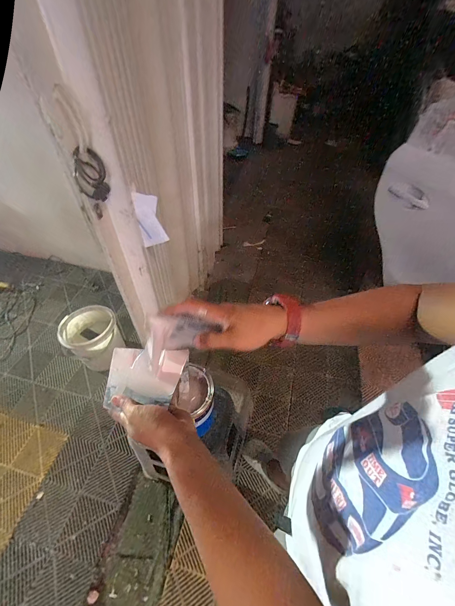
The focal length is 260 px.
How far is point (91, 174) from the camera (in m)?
0.646
